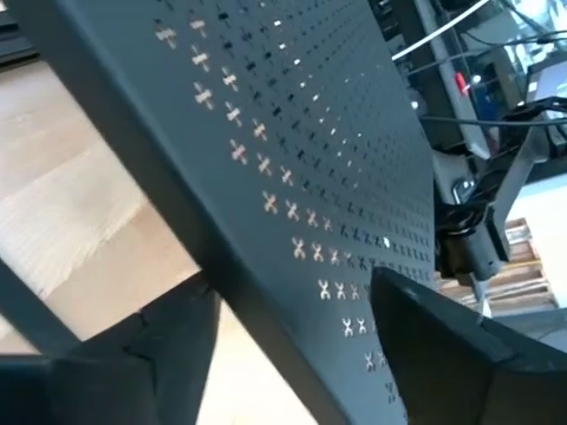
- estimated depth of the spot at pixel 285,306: 90 millimeters.
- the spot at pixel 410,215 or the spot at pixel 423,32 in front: The spot at pixel 410,215.
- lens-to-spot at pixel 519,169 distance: 515 millimeters.
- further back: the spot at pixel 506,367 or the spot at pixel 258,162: The spot at pixel 258,162.
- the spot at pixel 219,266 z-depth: 83 millimeters.
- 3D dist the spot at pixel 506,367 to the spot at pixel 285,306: 46 millimeters.
